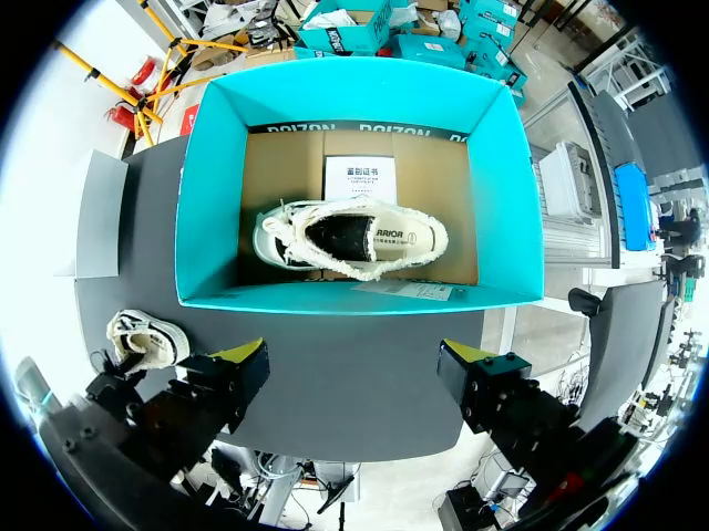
| viewer distance to the spot at (363, 166) | 34.8 cm |
| foreground pick, the spot at (544, 219) vs the teal shoebox at (349, 167) | The teal shoebox at (349, 167) |
| the spot at (361, 353) z-depth | 35.0 cm |
